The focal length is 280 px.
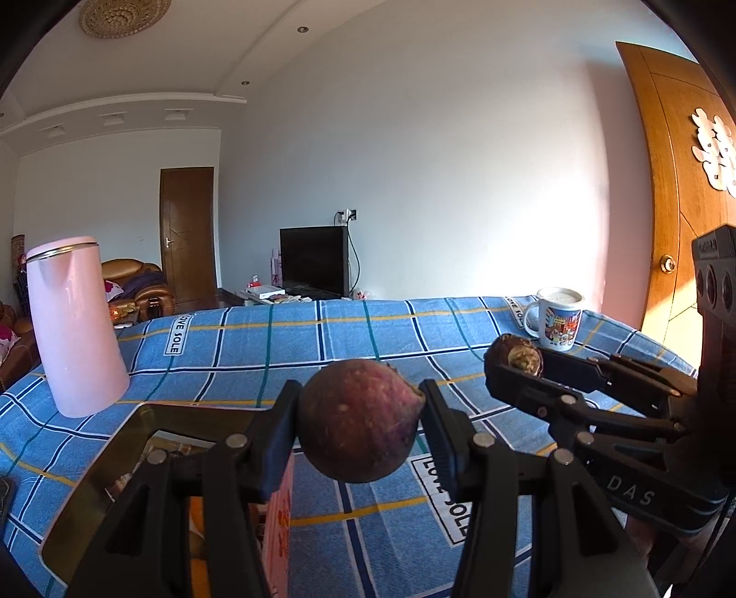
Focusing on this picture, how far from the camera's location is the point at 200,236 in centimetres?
373.0

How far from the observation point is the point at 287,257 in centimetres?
212.3

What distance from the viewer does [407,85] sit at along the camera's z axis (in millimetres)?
1215

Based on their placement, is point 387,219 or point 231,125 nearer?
point 387,219

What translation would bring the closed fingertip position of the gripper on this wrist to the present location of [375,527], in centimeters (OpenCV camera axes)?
(1.0, 10.8, 1.9)

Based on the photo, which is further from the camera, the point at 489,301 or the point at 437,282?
the point at 437,282

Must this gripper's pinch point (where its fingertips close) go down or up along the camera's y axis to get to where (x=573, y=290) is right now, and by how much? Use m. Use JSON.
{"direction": "up", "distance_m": 0.081}

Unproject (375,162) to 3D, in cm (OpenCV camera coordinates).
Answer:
(9.4, -93.0, 153.4)

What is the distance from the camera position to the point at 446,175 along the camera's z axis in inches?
48.90

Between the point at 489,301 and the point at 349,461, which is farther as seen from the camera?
the point at 489,301

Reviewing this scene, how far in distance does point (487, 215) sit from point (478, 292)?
1.227ft

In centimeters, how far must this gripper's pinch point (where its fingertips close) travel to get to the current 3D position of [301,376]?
23.8

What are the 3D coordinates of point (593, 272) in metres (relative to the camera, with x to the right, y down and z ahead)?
(0.961, -0.176, 0.852)

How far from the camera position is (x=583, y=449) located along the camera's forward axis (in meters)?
0.063

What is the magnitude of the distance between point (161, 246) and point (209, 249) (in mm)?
810

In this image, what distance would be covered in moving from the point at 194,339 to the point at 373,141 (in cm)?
161.1

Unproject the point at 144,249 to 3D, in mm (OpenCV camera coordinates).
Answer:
(-3065, -926, 3052)

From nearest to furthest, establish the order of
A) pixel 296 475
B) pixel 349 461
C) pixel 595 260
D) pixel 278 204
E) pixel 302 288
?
pixel 349 461 < pixel 296 475 < pixel 595 260 < pixel 302 288 < pixel 278 204

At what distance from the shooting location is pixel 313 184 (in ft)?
6.548

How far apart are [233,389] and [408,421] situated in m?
0.285

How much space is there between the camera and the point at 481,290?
1.266m

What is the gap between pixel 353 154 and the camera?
1647 millimetres

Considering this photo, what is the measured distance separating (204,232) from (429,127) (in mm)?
3770

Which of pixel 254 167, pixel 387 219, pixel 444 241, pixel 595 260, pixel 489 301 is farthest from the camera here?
pixel 254 167

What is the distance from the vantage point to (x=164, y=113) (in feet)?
7.593

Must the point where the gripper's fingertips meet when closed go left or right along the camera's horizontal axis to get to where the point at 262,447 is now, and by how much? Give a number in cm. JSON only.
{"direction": "left", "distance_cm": 2.8}

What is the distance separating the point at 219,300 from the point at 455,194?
374.5 centimetres
